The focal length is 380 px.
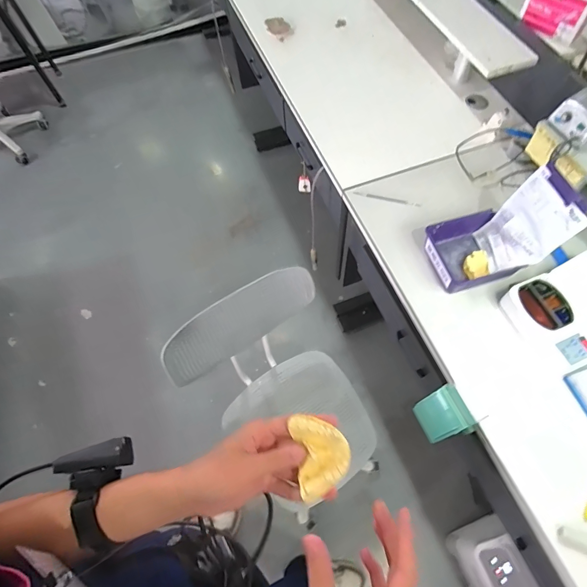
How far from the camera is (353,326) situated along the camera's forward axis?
1.67 meters

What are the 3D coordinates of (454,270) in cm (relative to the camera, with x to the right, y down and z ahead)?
(36.1, -5.1, 81.3)

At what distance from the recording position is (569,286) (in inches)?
29.15

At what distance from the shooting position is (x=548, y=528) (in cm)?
58.5

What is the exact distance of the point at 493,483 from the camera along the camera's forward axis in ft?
4.24

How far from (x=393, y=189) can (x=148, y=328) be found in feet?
4.26

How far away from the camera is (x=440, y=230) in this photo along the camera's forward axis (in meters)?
0.83

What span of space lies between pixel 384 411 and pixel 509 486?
90.4 centimetres

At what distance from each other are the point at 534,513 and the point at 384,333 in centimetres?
101.9

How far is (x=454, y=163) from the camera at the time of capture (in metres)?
0.93

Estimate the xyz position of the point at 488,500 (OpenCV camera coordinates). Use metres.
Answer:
(0.707, 0.751, 1.283)

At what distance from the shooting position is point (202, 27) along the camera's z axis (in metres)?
2.35

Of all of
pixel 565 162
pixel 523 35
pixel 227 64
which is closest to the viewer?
pixel 565 162

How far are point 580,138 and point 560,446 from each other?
2.077ft

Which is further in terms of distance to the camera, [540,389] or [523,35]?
[523,35]

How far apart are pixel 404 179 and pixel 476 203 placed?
18.6cm

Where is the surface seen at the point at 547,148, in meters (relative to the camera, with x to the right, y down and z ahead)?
(0.581, -0.331, 0.829)

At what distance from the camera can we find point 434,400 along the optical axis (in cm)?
65.2

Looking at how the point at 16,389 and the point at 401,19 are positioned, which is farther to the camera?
the point at 16,389

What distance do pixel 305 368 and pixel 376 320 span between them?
617 millimetres

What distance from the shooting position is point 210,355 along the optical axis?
0.89 meters

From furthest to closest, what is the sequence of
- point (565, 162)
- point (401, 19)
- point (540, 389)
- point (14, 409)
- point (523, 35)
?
point (14, 409) > point (401, 19) > point (523, 35) > point (565, 162) > point (540, 389)

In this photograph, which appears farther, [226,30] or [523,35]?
[226,30]
